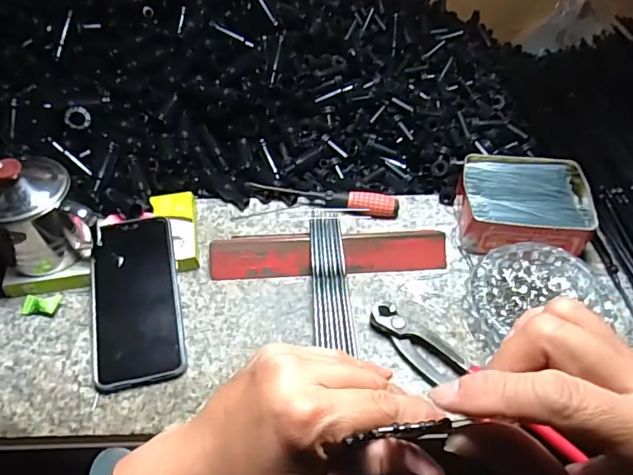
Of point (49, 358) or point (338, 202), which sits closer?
point (49, 358)

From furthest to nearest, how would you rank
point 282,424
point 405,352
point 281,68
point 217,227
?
point 281,68, point 217,227, point 405,352, point 282,424

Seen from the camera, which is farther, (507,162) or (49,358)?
(507,162)

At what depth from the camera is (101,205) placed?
0.507m

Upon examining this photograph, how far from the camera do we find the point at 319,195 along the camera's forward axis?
0.544 metres

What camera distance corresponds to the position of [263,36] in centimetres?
62.1

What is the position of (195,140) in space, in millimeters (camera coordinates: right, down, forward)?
(-146, -118, 605)

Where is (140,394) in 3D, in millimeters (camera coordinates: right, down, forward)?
(-146, 131, 414)

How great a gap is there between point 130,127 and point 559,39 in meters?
0.640

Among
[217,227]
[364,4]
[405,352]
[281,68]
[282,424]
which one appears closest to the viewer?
[282,424]

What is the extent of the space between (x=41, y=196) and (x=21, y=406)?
6.89 inches

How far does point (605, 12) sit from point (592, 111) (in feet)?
0.966

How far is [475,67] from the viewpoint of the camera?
2.189ft

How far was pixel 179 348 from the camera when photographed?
42.9 centimetres

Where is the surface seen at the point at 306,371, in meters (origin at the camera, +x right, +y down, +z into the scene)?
(-0.004, 0.057, 0.211)

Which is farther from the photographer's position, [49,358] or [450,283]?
[450,283]

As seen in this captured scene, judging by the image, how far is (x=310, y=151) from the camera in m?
0.584

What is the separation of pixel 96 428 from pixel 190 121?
35.8 cm

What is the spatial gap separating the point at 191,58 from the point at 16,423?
409 mm

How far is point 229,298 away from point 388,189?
22.7 centimetres

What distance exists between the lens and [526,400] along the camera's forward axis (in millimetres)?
167

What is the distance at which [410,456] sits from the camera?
199mm

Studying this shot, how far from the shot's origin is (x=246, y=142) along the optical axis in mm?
603
